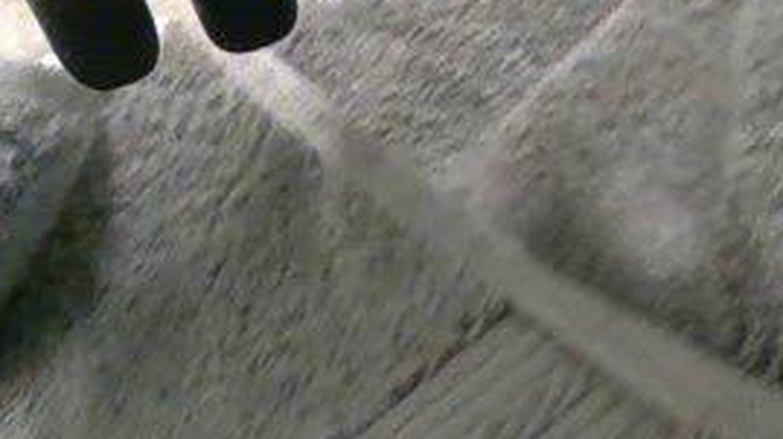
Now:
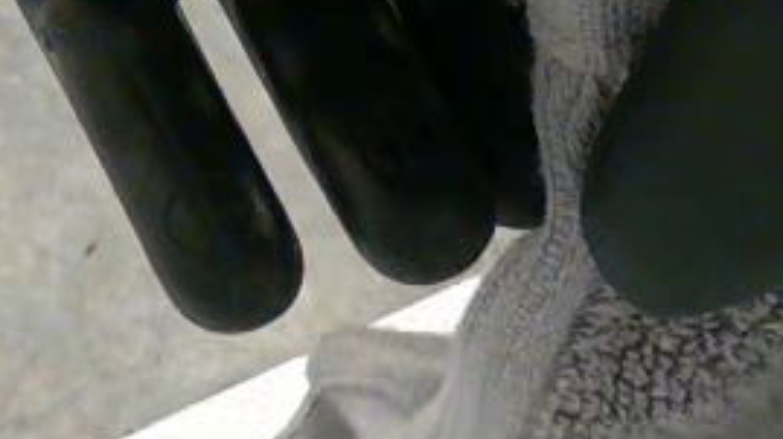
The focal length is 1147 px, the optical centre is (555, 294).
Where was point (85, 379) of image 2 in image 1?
out of view
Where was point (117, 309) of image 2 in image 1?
out of view
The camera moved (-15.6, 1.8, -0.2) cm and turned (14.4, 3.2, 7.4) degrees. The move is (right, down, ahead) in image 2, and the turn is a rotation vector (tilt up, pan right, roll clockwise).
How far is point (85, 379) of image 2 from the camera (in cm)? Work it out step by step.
In image 1: out of view, so can't triangulate
Depth by eye ≈ 60.5 cm
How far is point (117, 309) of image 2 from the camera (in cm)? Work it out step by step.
In image 1: out of view, so can't triangulate
Depth by eye ≈ 61.0 cm
